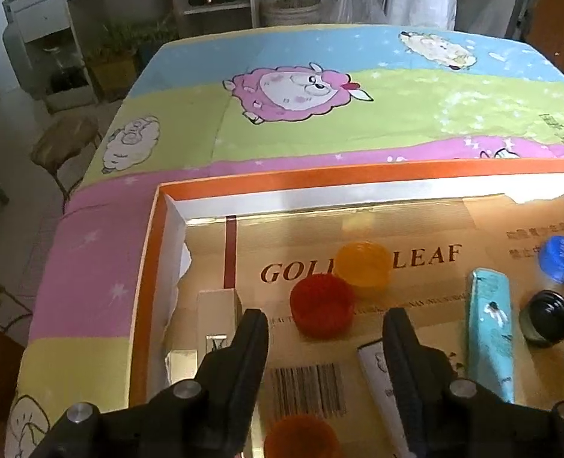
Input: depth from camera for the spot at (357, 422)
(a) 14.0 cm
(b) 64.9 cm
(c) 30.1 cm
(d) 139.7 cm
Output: (a) 14.0 cm
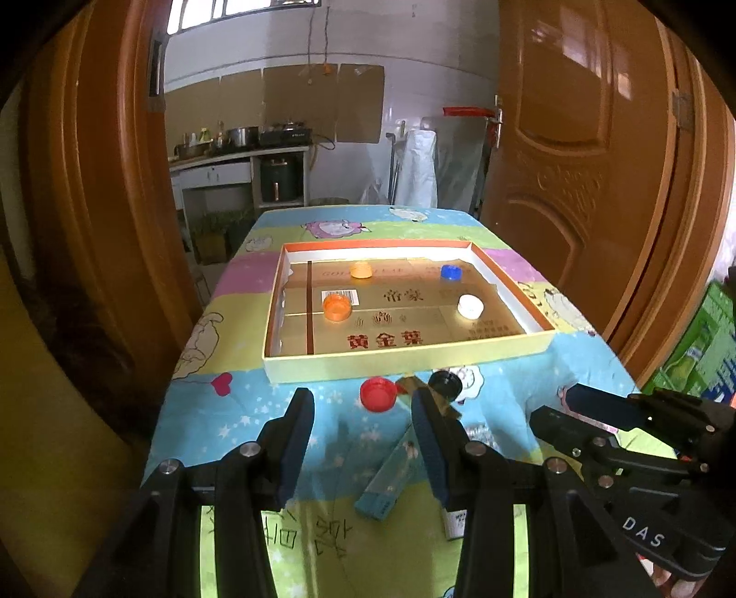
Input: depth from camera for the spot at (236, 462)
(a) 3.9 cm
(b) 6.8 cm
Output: (b) 6.8 cm
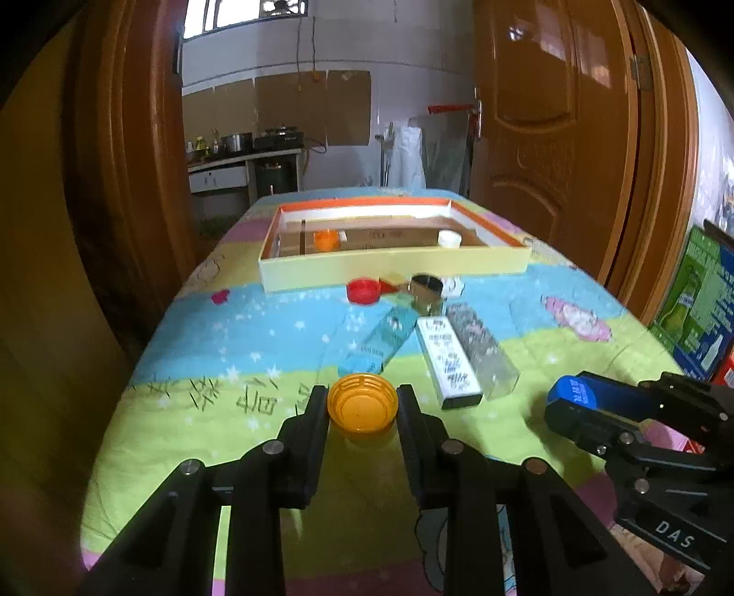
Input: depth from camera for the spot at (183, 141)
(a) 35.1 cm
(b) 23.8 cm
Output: (b) 23.8 cm
